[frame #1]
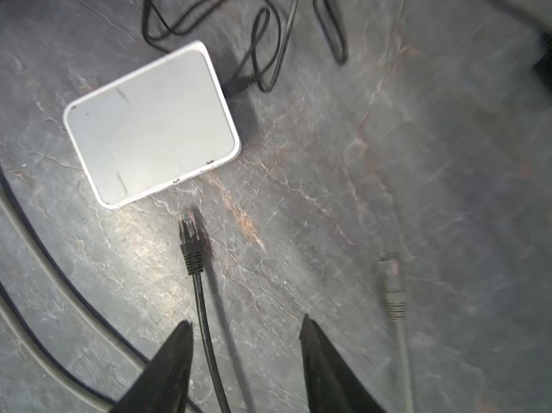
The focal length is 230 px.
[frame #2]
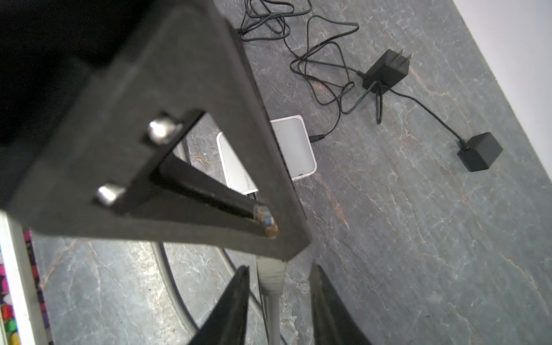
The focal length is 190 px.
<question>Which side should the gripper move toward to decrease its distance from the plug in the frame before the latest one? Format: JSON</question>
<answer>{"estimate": "left"}</answer>
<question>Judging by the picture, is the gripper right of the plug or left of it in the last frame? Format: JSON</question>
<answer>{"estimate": "left"}</answer>
